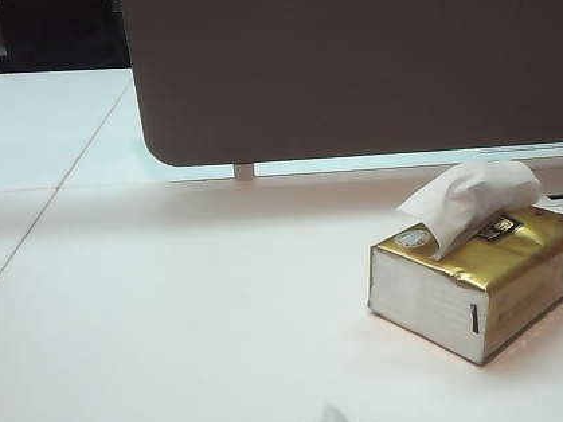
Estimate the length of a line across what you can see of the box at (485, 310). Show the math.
True size ≈ 7.9 cm
Endpoints: (474, 238), (493, 356)
Apparent size = √((493 − 474)² + (356 − 238)²) = 120 px
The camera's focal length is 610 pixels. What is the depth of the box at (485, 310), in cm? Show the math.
Depth = focal length × true size / apparent size = 610 × 7.9 / 120 = 40.2 cm
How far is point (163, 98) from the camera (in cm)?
63.2
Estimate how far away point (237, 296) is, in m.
0.469
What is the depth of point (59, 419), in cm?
34.7
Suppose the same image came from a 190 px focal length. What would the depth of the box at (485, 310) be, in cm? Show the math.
Depth = focal length × true size / apparent size = 190 × 7.9 / 120 = 12.5 cm
